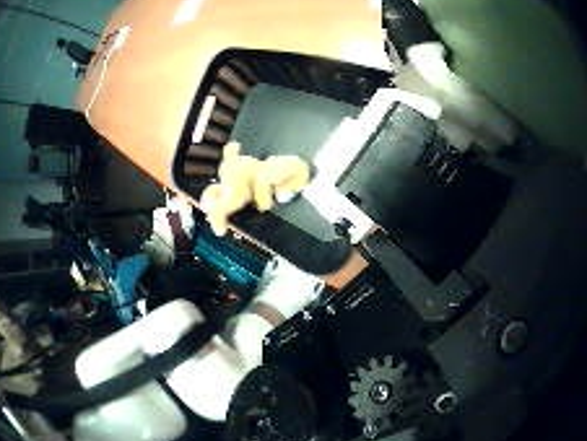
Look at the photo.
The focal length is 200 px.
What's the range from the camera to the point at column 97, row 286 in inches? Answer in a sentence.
The depth at the point at column 97, row 286 is 25.3 inches.
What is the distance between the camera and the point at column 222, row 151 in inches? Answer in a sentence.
The point at column 222, row 151 lies at roughly 17.2 inches from the camera.
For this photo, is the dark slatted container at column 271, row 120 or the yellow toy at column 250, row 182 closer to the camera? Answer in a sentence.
From the camera's viewpoint, the closer of the dark slatted container at column 271, row 120 and the yellow toy at column 250, row 182 is the yellow toy.
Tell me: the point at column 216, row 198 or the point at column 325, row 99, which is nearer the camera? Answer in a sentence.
Comparing the point at column 216, row 198 and the point at column 325, row 99, the smaller distance from the camera belongs to the point at column 216, row 198.
